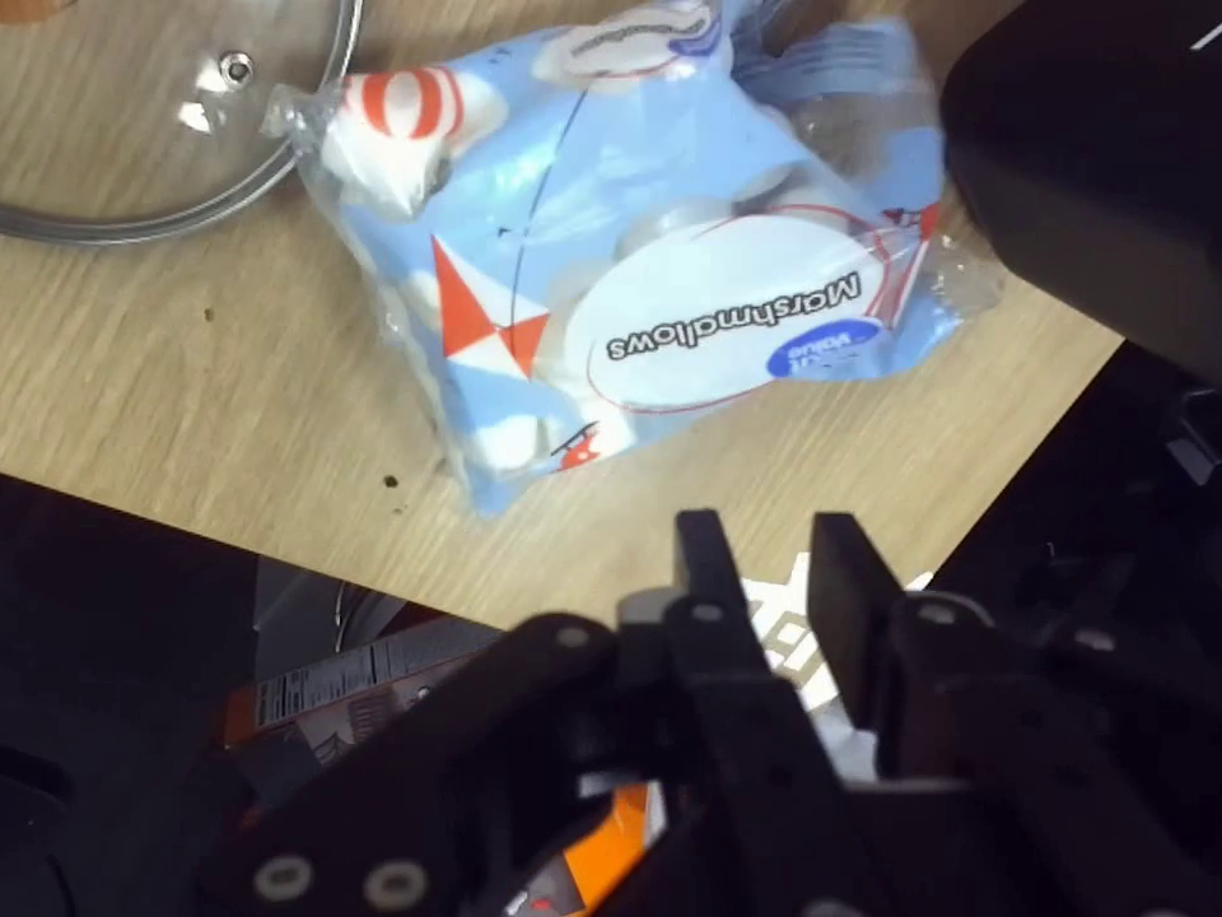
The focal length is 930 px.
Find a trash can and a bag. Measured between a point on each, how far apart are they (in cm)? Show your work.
Trash can: pixel (1118, 180), depth: about 25.8 cm
Bag: pixel (545, 167), depth: about 27.3 cm
Difference across the image: about 15.9 cm
Depth difference = 27.3 - 25.8 = 1.5 cm
Straight-line distance = sqrt(difference across the image^2 + depth difference^2) = sqrt(15.9^2 + 1.5^2) = 16.0 cm
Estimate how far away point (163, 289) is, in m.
0.316
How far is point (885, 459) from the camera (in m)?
0.441
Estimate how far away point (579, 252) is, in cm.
28.8
